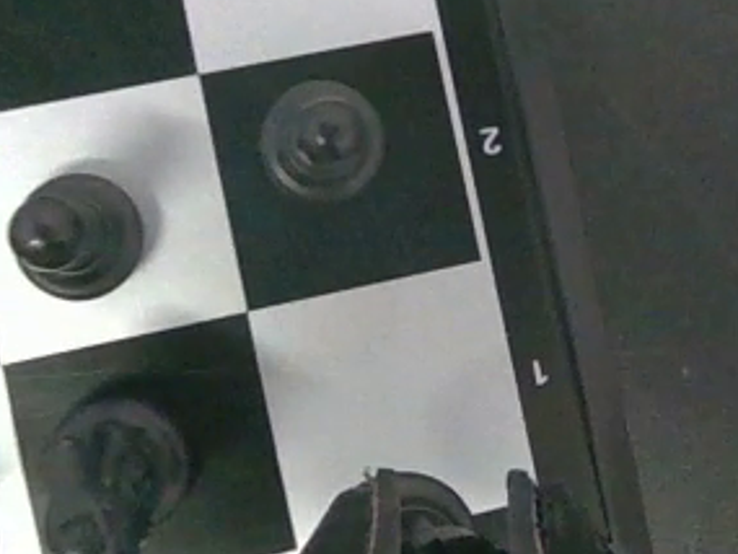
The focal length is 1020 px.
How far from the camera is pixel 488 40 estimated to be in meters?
0.134

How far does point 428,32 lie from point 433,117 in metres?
0.012

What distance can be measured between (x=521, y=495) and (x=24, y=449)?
0.071 meters

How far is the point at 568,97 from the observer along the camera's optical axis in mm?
151

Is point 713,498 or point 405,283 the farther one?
point 713,498

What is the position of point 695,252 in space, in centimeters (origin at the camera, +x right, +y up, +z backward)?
(5.0, 0.4, -15.3)

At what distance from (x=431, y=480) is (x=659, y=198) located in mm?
56

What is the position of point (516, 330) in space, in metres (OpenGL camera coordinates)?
(0.020, -0.007, -0.136)

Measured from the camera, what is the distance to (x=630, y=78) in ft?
0.496

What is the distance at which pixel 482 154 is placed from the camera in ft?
0.442

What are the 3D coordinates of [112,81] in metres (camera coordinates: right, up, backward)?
(-0.033, 0.025, -0.130)

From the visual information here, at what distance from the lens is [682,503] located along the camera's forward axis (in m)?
0.155

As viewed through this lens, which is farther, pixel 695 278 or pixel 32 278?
pixel 695 278

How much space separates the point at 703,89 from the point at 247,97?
0.232ft

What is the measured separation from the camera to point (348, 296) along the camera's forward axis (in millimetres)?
134

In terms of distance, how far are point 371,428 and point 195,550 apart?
0.089 ft

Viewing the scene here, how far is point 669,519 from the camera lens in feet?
0.508

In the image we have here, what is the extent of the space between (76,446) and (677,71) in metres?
0.101

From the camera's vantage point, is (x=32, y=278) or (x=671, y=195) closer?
(x=32, y=278)

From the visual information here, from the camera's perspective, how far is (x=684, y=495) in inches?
6.10

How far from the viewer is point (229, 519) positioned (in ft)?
0.440
